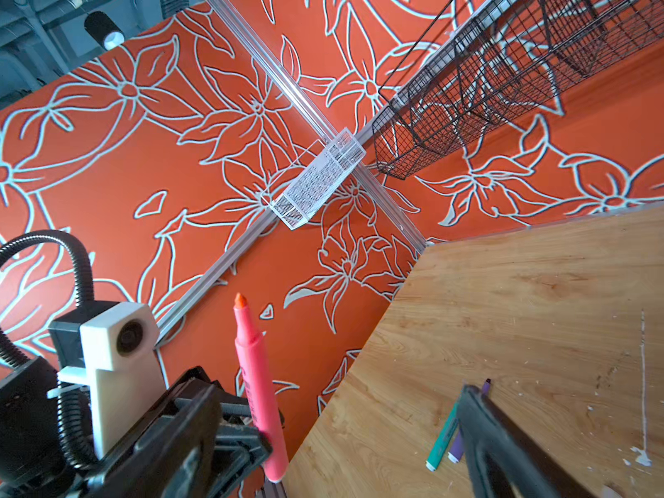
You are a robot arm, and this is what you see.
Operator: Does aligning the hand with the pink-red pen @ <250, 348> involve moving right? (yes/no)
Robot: no
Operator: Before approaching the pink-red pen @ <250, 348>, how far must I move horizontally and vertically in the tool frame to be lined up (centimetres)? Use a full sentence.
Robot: In the end effector's frame, pointing the fingers straight at the pink-red pen @ <250, 348> calls for a shift of 4.5 centimetres left and 2.6 centimetres down.
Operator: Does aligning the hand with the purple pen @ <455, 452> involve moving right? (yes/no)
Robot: yes
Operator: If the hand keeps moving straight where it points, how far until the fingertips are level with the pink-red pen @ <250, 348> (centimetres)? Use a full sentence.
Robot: The fingertips would draw even with the pink-red pen @ <250, 348> after a forward move of 4.6 centimetres.
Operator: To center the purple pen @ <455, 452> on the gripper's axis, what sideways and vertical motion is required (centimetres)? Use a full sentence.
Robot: The alignment correction needed for the purple pen @ <455, 452> in gripper coordinates is 16.8 centimetres right and 34.2 centimetres down.
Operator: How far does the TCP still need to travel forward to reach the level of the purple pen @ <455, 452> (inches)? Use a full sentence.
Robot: Only counting the approach direction, the purple pen @ <455, 452> is forward of the fingertip plane by 6.4 inches.
